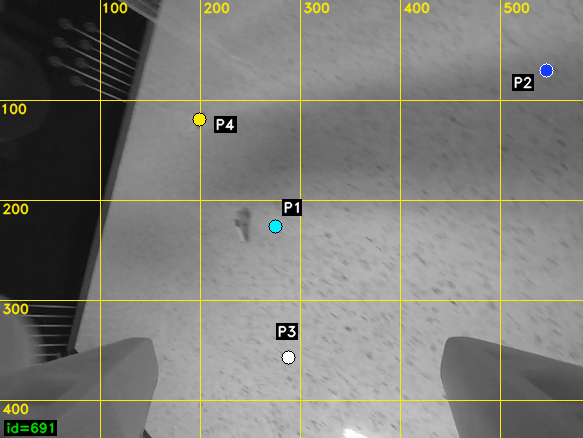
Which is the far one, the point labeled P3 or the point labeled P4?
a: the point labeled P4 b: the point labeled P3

a

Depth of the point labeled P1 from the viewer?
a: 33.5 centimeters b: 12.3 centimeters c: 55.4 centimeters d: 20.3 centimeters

a

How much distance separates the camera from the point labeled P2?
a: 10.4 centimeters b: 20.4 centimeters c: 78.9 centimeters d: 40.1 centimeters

b

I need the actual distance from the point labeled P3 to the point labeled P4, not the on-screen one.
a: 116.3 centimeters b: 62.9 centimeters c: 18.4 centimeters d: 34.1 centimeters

d

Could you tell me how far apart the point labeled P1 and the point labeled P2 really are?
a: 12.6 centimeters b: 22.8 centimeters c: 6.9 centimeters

b

